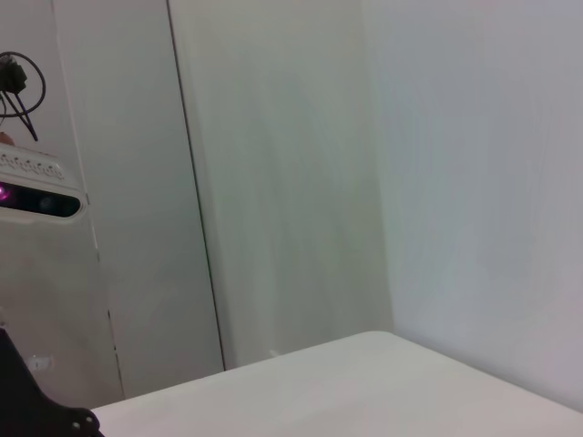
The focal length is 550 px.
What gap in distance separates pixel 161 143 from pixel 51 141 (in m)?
0.325

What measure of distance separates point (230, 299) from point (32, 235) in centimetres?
62.6

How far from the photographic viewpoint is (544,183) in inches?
19.39

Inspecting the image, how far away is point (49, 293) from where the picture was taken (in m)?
1.701

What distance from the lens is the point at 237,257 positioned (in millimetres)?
1671

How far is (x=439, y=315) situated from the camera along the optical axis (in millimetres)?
651

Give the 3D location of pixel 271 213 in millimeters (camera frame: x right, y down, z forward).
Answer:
(-69, -17, 1418)

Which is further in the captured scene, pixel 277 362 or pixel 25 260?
pixel 25 260

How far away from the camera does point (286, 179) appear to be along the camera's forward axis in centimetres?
131.2

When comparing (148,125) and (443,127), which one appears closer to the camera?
(443,127)

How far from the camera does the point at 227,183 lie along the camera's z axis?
1632 millimetres

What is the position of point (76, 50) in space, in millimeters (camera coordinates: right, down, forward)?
(-673, -518, 1698)

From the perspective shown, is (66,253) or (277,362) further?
(66,253)

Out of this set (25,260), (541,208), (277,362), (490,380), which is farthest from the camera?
(25,260)

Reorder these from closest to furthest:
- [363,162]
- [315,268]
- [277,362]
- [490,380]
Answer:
1. [490,380]
2. [277,362]
3. [363,162]
4. [315,268]

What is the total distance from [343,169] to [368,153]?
91mm

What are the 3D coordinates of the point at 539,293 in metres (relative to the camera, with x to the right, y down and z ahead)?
(0.225, 0.069, 0.518)

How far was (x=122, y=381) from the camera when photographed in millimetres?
1808

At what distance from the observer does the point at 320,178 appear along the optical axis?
117.9 cm

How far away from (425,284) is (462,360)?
0.095 metres

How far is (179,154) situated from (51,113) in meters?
0.397

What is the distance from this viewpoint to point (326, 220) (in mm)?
1187

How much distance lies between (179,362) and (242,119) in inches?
35.62
